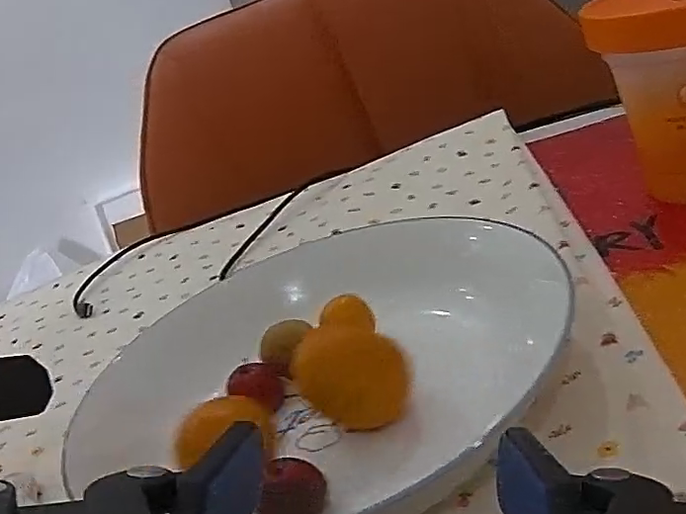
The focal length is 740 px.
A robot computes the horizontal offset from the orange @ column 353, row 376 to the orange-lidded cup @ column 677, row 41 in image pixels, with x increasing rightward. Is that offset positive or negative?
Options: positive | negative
positive
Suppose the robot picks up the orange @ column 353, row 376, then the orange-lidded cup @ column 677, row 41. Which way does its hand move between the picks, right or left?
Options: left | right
right
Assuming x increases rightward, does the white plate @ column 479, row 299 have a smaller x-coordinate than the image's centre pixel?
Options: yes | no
no
